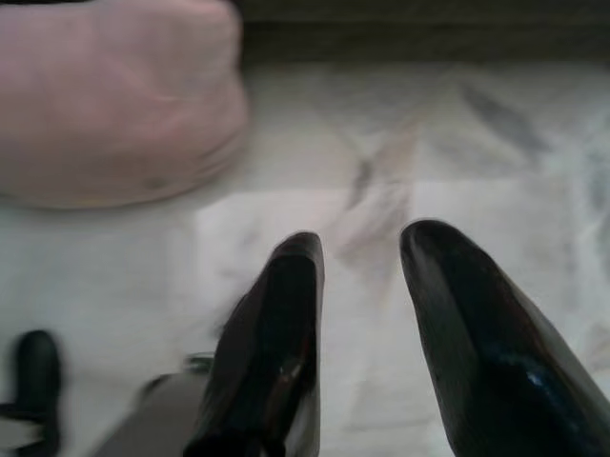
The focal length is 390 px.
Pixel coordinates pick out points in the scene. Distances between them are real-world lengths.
[INFO] the spot at pixel [295, 85] / the spot at pixel [559, 82] distance: 59.2 centimetres.
[INFO] distance from camera to the spot at pixel [9, 118]: 40.1 centimetres.
[INFO] the spot at pixel [352, 411] depth estimate: 65.7 centimetres.
[INFO] closer one (the spot at pixel [352, 297], the spot at pixel [380, 108]): The spot at pixel [352, 297].
[INFO] distance between the spot at pixel [380, 108] and the spot at pixel [411, 153]: 11.6 centimetres.
